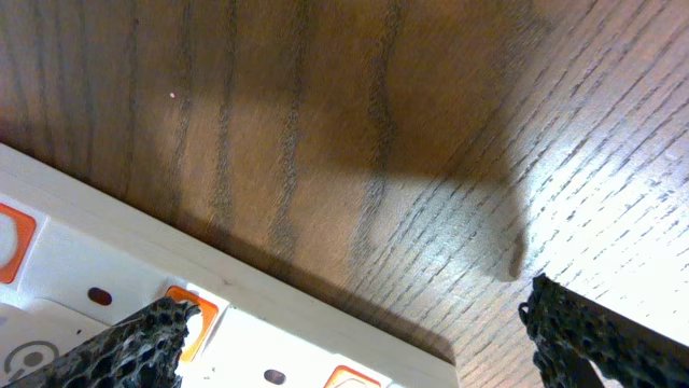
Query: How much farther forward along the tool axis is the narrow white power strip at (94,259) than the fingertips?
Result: 0.006 meters
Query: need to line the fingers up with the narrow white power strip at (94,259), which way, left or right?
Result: left
